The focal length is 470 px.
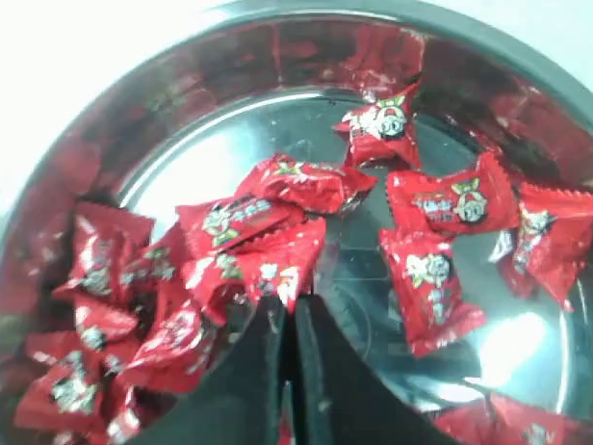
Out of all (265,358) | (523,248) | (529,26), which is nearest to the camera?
(265,358)

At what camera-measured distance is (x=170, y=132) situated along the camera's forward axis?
0.187 metres

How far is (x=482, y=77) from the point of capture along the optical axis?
0.149 meters

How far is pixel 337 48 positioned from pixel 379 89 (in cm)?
2.3

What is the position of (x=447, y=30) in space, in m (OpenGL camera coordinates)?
(0.045, 0.058, -0.142)

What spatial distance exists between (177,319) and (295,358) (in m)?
0.077

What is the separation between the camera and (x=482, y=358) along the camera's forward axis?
6.87 inches

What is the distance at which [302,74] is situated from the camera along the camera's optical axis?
17.7 centimetres

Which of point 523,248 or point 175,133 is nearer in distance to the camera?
point 523,248

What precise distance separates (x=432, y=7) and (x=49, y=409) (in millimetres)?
179

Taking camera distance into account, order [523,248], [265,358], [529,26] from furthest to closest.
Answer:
[529,26] → [523,248] → [265,358]

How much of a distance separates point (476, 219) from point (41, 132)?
0.149 meters

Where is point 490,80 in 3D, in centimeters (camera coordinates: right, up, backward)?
(6.1, 4.5, -14.9)

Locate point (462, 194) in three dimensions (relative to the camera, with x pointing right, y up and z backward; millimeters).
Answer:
(55, 9, -158)

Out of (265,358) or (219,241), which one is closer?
(265,358)

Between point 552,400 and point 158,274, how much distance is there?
0.146m

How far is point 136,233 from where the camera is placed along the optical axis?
182mm

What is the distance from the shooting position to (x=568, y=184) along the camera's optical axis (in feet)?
0.514

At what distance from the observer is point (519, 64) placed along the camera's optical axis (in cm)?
13.8

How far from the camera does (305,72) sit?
17.6 cm

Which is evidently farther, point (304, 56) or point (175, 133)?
point (175, 133)

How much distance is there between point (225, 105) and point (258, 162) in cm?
2.6

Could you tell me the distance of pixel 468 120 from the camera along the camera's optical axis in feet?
0.559
